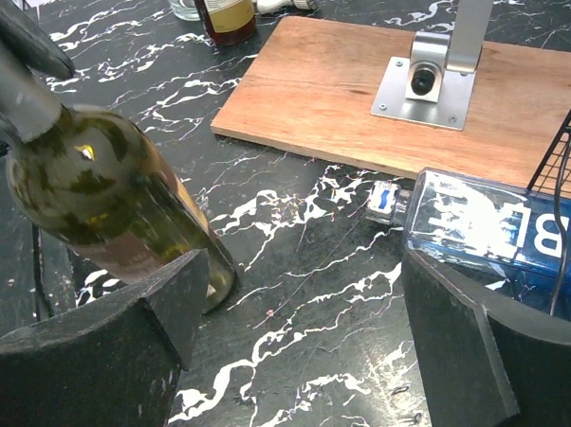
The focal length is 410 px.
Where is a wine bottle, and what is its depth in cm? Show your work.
Position in the image: (98, 190)
Edges: (19, 205), (95, 107)
Size in the image = sqrt((95 - 19)^2 + (205 - 107)^2) = 124 px
Actual size ≈ 6.0 cm
Distance = focal length * actual size / size in the image = 410 * 6.0 / 124 = 19.8 cm
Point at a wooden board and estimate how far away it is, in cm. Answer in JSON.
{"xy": [296, 109], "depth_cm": 47.1}
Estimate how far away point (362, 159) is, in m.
0.42
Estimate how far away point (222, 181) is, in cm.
44.3
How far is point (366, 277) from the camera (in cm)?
36.5
